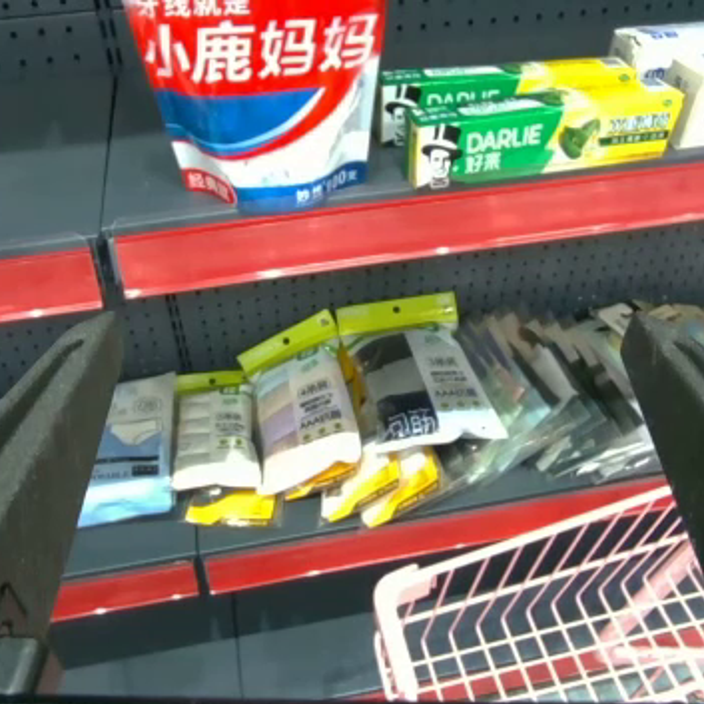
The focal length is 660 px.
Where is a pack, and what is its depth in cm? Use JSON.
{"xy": [262, 66], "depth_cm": 37.3}
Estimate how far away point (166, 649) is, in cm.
104.6
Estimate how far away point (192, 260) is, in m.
0.426
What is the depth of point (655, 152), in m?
0.470
